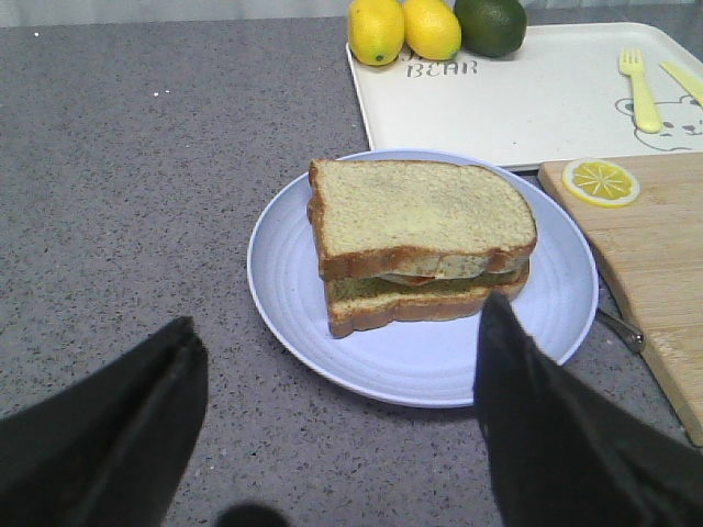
- Need depth of the point at (127,305) from the camera. Answer in inches. A rough figure will do.
- I'd estimate 14 in.
- How far does the point at (218,219) lie from the point of view of this shot, in inches? A rough figure will do.
- It's about 17 in away.
- Could you tell me how far apart the point at (127,305) and the point at (84,130) really are, in inches? A rough figure will do.
- Around 9 in.
